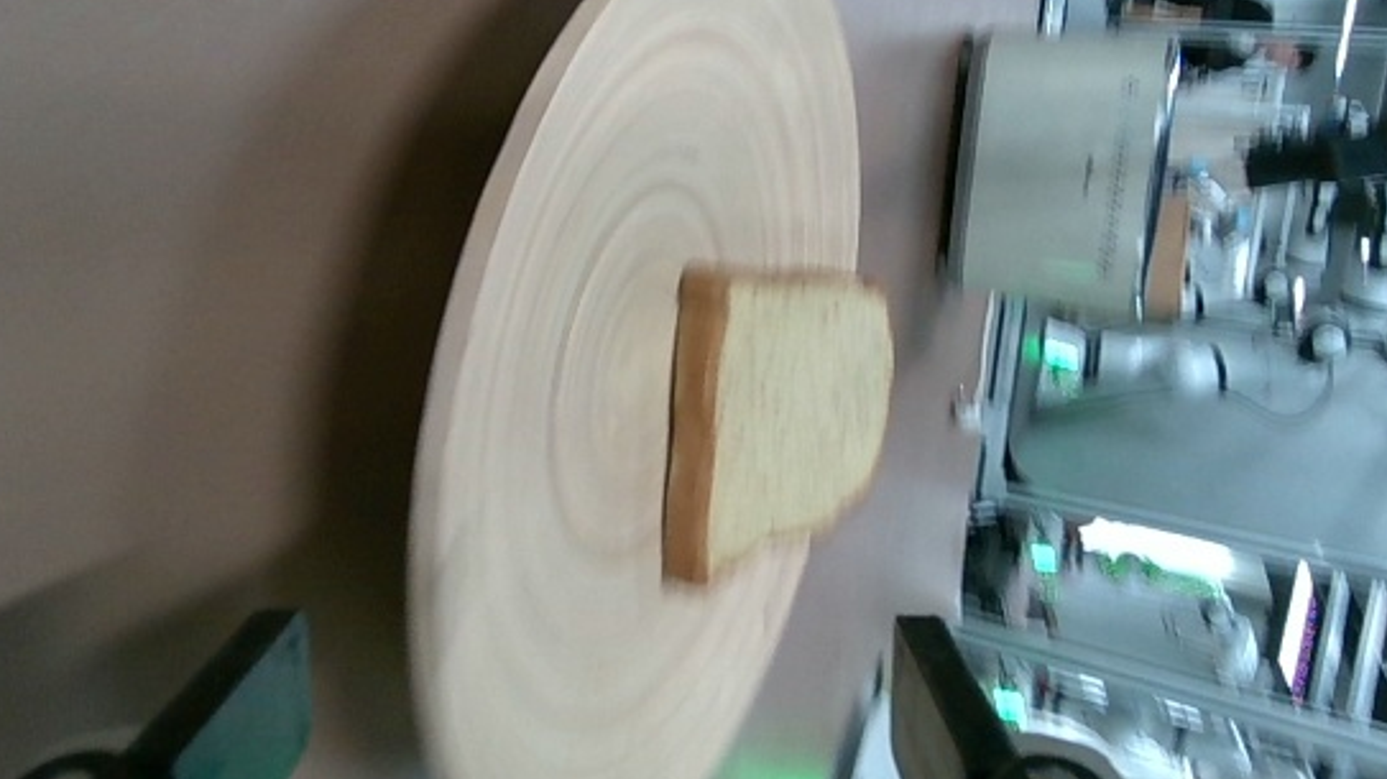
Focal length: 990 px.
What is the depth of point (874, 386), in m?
0.460
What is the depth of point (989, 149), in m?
0.863
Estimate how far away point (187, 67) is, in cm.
17.0
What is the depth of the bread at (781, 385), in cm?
38.6
